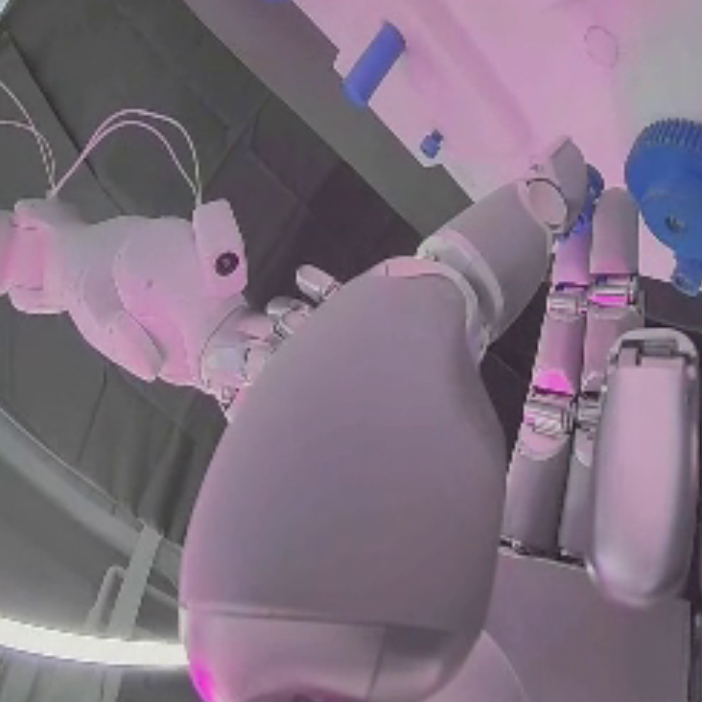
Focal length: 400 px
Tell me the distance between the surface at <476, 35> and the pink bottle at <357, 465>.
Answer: I can't see the pink bottle here.
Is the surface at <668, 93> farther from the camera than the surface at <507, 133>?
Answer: no
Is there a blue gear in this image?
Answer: yes
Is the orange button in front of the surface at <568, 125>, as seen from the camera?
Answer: I can't see the orange button here.
